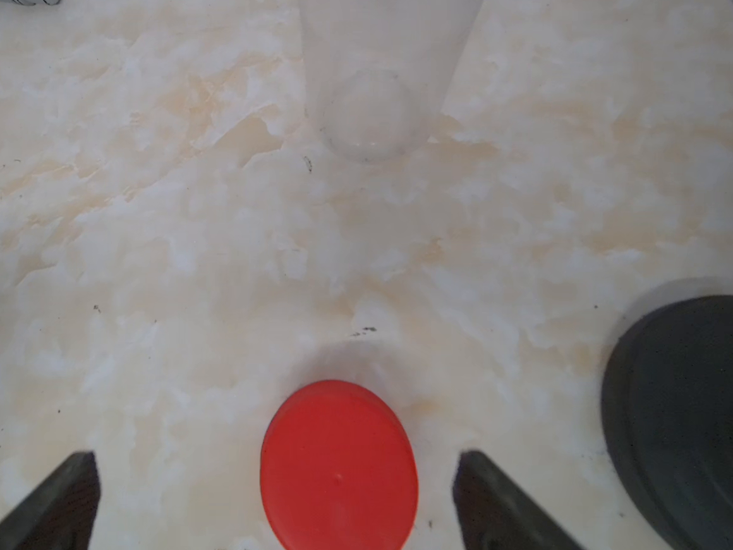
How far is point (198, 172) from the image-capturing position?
0.24 metres

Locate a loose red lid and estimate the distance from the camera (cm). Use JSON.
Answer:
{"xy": [338, 480], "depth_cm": 18.4}

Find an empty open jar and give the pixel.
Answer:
[392, 23]

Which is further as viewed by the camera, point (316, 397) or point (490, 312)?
point (490, 312)

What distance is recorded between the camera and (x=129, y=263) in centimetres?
22.2

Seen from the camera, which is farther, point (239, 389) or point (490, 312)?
point (490, 312)

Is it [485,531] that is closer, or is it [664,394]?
[485,531]

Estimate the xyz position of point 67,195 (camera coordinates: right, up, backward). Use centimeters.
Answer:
(-18.5, 4.6, -22.8)

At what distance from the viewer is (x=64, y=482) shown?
7.5cm

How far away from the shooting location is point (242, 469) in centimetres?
20.6

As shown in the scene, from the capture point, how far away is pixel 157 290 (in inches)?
8.68

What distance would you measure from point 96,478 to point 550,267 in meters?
0.22

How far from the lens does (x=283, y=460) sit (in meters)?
0.18

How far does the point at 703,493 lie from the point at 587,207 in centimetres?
12.4

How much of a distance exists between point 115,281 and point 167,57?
5.70 inches

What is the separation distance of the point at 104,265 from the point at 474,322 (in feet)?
0.67

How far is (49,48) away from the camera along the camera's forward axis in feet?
0.82

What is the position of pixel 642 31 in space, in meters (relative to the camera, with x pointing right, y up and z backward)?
(0.157, 0.134, -0.279)

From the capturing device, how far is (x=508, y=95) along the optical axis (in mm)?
264
